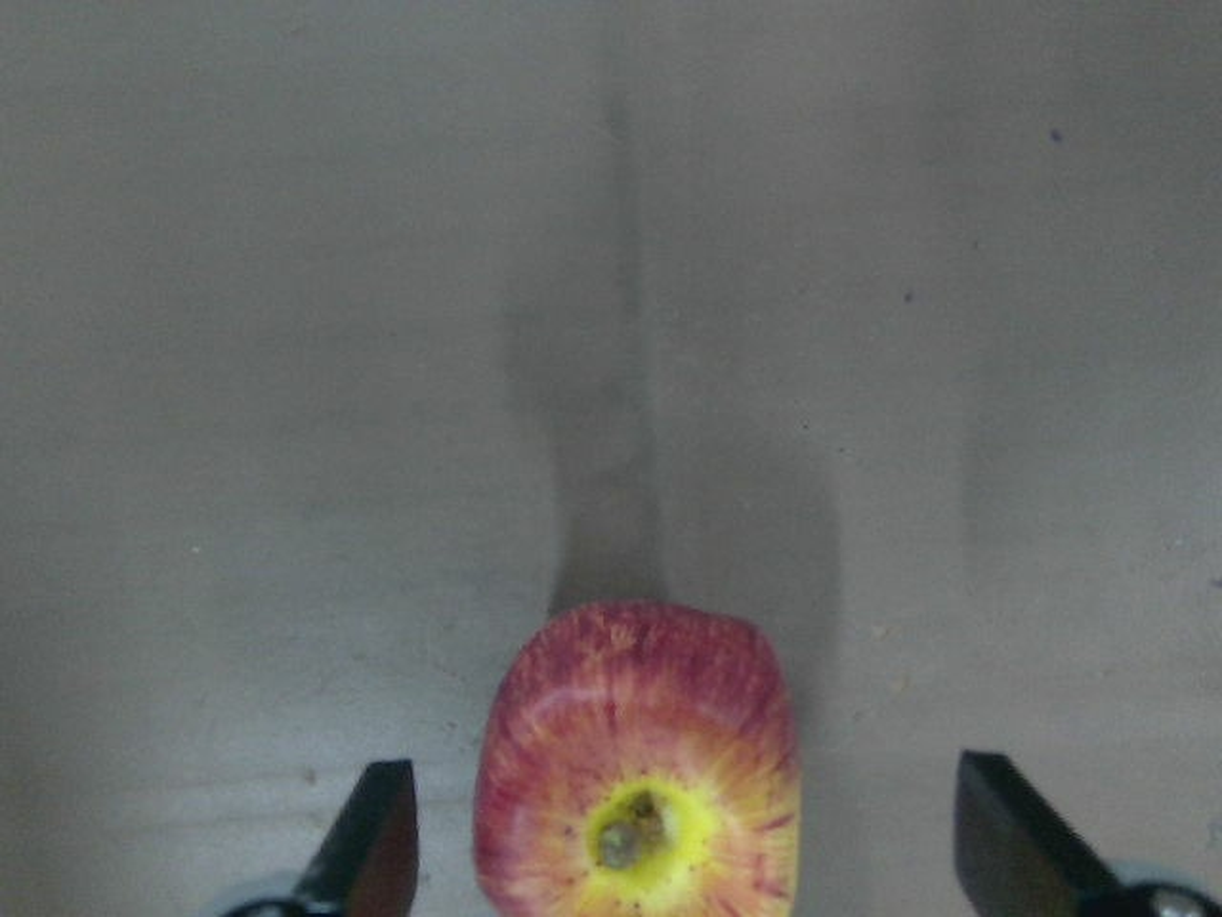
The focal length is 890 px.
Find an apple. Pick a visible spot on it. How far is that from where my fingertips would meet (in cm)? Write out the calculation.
Where the fingertips would meet: at (680, 780), depth: about 16.0 cm
Apple: at (638, 784), depth: about 15.0 cm
Ahead = object depth - fingertip depth = 15.0 - 16.0 = -1.0 cm
Right of the fingertips: about -0.8 cm
Down from the fingertips: about -0.3 cm
Total distance = sqrt(ahead^2 + right^2 + down^2) = sqrt((-1.0)^2 + (-0.8)^2 + (-0.3)^2) = 1.3 cm
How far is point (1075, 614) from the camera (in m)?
0.208
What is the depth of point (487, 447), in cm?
20.3
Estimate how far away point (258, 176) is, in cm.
19.6
